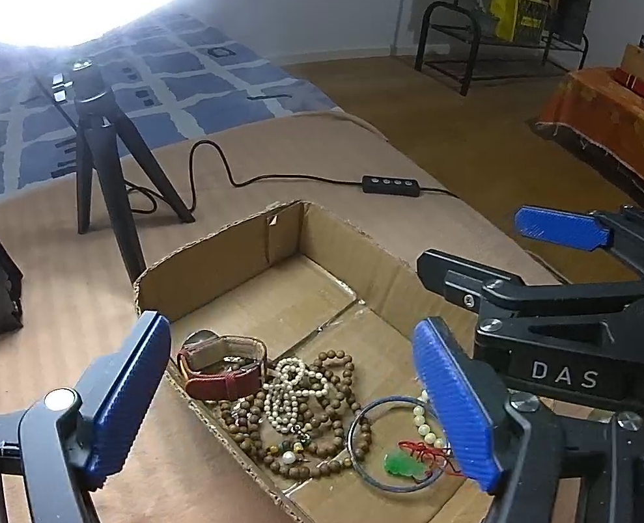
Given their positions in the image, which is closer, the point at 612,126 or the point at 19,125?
the point at 19,125

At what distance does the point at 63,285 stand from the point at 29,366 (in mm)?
91

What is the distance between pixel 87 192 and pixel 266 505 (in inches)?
12.35

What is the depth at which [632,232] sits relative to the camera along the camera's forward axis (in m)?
0.146

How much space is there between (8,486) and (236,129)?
51.2 centimetres

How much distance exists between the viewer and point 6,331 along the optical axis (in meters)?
0.267

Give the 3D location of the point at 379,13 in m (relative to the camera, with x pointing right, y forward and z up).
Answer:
(0.316, 1.739, 1.241)

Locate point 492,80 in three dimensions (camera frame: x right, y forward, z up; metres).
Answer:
(0.948, 1.875, 0.948)

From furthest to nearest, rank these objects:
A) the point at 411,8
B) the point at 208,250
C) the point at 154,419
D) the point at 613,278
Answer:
1. the point at 411,8
2. the point at 613,278
3. the point at 208,250
4. the point at 154,419

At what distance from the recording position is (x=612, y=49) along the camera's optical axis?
77.77 inches

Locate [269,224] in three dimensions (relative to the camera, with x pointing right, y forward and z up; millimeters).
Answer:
(-43, 328, 30)

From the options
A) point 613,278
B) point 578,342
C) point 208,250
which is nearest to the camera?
point 578,342

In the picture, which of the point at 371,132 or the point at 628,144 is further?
the point at 628,144

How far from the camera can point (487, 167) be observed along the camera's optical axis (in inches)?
47.62

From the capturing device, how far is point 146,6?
20.6cm

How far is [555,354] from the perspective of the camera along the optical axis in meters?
0.098

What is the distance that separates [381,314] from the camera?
1.088 ft

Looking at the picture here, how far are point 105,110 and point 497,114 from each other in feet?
5.480

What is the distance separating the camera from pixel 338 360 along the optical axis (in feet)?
0.974

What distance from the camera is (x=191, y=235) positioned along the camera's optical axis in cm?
38.9

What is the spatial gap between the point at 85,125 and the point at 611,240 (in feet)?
1.147

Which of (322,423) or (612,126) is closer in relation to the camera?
(322,423)

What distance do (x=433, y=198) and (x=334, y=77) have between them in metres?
1.349
